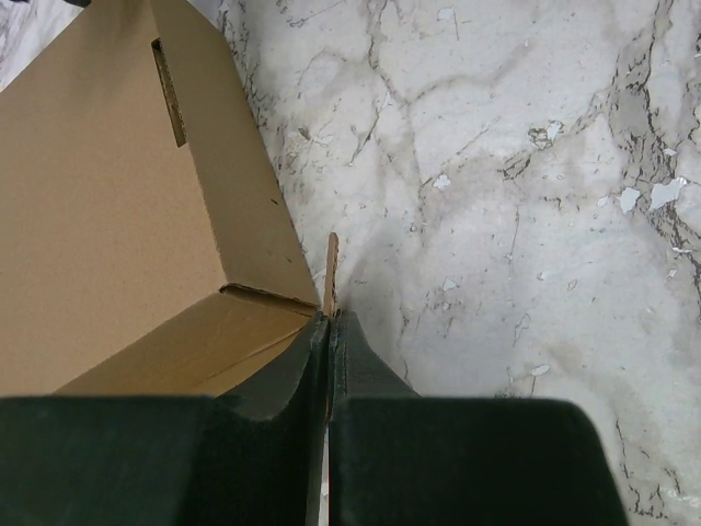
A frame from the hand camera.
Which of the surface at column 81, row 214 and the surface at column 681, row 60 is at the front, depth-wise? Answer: the surface at column 681, row 60
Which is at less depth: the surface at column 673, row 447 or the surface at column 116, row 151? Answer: the surface at column 673, row 447
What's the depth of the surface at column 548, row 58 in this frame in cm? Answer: 17.1cm
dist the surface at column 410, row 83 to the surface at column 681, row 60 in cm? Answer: 10.2cm
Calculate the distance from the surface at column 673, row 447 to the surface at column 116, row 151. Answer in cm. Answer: 22.4cm
